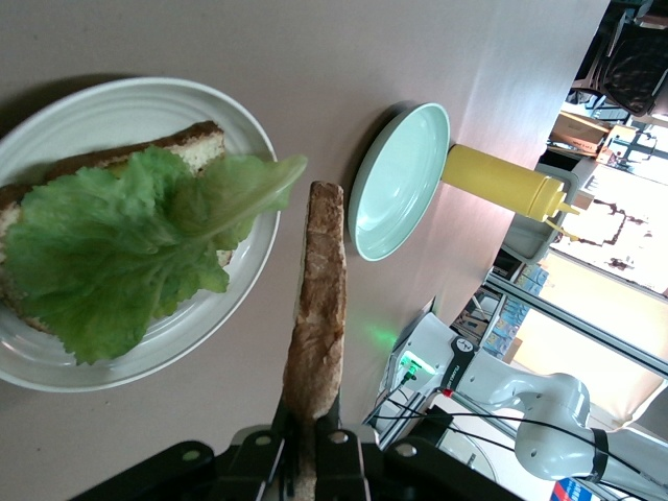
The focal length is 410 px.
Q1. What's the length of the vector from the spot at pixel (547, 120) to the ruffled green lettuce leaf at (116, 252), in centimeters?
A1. approximately 119.7 centimeters

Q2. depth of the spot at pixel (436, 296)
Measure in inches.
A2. approximately 39.7 inches

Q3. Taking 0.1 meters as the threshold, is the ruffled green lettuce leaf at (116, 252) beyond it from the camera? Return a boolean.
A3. true

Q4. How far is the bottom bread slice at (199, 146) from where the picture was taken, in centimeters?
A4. approximately 24.9 centimeters

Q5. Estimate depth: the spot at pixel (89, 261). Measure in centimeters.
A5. approximately 21.4 centimeters

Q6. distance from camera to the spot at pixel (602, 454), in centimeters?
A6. approximately 72.8 centimeters

